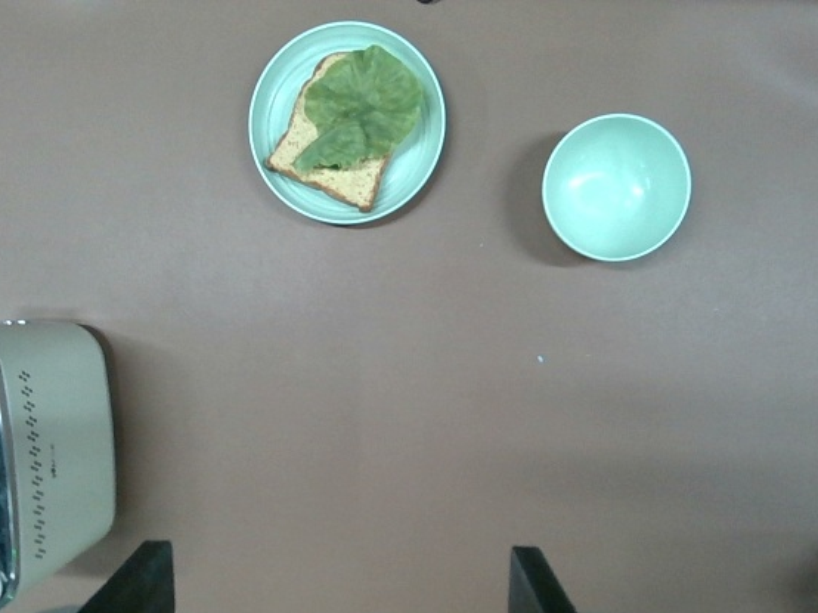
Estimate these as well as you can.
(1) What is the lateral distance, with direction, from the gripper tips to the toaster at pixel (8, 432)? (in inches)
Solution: About 12 in to the left, I think.
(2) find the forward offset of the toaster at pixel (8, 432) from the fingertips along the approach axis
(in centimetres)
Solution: 31 cm forward.
